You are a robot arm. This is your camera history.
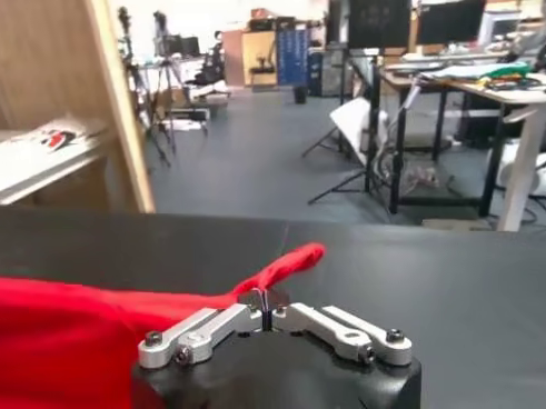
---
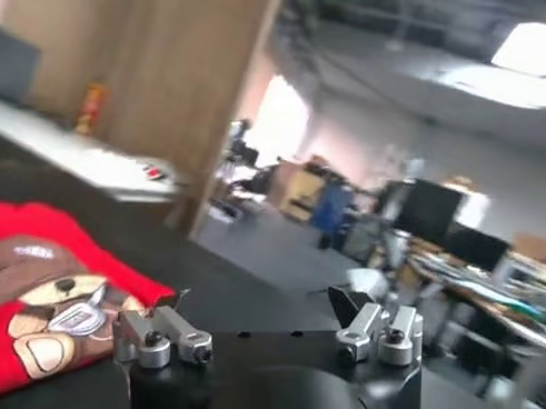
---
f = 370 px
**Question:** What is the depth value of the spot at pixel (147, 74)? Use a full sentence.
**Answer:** From the look of it, the spot at pixel (147, 74) is 5.2 feet from the camera.

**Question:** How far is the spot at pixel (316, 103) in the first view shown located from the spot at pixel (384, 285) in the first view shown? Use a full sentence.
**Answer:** The distance from the spot at pixel (316, 103) in the first view shown to the spot at pixel (384, 285) in the first view shown is 17.9 feet.

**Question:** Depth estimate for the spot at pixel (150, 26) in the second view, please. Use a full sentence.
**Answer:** The camera sees the spot at pixel (150, 26) in the second view at a depth of 5.1 feet.

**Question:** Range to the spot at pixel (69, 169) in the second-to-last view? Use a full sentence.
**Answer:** The range from the camera to the spot at pixel (69, 169) in the second-to-last view is 3.1 feet.

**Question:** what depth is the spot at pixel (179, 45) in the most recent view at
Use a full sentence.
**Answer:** From the lens, the spot at pixel (179, 45) in the most recent view is about 5.0 feet away.

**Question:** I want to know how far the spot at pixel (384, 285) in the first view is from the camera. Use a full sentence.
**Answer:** Relative to the camera, the spot at pixel (384, 285) in the first view sits at a depth of 1.2 feet.

